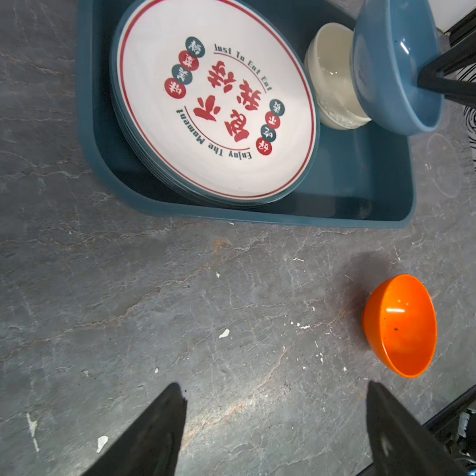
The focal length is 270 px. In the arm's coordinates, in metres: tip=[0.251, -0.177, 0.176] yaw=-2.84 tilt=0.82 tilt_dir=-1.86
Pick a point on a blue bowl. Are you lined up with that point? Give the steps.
Blue bowl: at (399, 111)
Where the gripper would land, going straight down: (175, 337)
Offset right in the image ≈ 0.132 m
Offset up in the image ≈ 0.168 m
Image right, in the arm's axes = (cos(yaw), sin(yaw)) = (cos(-2.84), sin(-2.84)) = (-0.955, -0.297)
Image up, in the arm's axes = (-sin(yaw), cos(yaw)) = (0.297, -0.955)
Move = offset right × image right + offset up × image up = 0.132 × (-0.955, -0.297) + 0.168 × (0.297, -0.955) = (-0.076, -0.200) m
New position = tip + move = (0.251, -0.177) + (-0.076, -0.200) = (0.175, -0.377) m
Distance to move = √((-0.076)² + (-0.200)²) = 0.214 m
Lined up (within 0.02 m)? 0.214 ≥ 0.02, so no
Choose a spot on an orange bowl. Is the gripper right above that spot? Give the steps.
Orange bowl: at (399, 321)
Where the gripper would land, going straight down: (175, 337)
Offset right in the image ≈ 0.291 m
Offset up in the image ≈ 0.000 m
Image right, in the arm's axes = (cos(yaw), sin(yaw)) = (cos(-2.84), sin(-2.84)) = (-0.955, -0.297)
Image up, in the arm's axes = (-sin(yaw), cos(yaw)) = (0.297, -0.955)
Move = offset right × image right + offset up × image up = 0.291 × (-0.955, -0.297) + 0.000 × (0.297, -0.955) = (-0.278, -0.086) m
New position = tip + move = (0.251, -0.177) + (-0.278, -0.086) = (-0.027, -0.263) m
Distance to move = √((-0.278)² + (-0.086)²) = 0.291 m
Lined up (within 0.02 m)? 0.291 ≥ 0.02, so no
